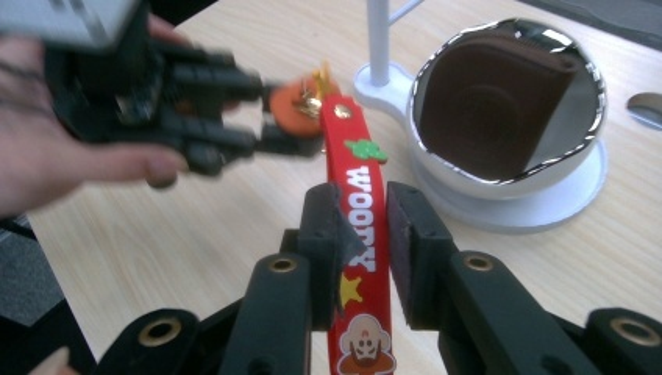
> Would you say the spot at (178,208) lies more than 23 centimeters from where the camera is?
yes
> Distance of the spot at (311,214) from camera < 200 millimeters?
yes
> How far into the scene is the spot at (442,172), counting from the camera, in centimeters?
Looks like 25.2 centimeters.
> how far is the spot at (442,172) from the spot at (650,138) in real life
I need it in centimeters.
My estimate is 21.4 centimeters.
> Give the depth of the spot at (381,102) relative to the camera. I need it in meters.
About 0.354 meters from the camera.
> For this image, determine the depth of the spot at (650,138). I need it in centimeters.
That's 30.4 centimeters.
